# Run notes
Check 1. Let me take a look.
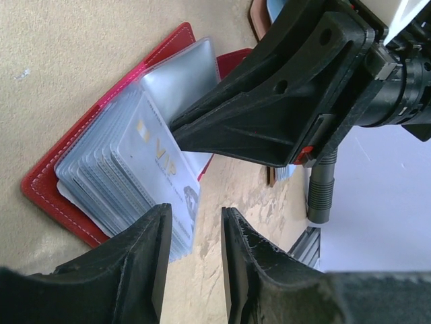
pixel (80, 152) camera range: 5.2 inches
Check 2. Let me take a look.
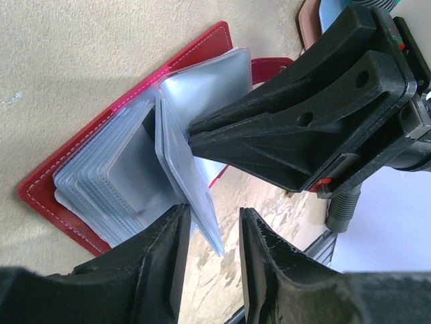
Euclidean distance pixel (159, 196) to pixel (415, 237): 24.5 inches
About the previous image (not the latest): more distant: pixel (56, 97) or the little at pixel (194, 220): the little at pixel (194, 220)
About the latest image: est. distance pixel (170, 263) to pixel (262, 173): 4.0 inches
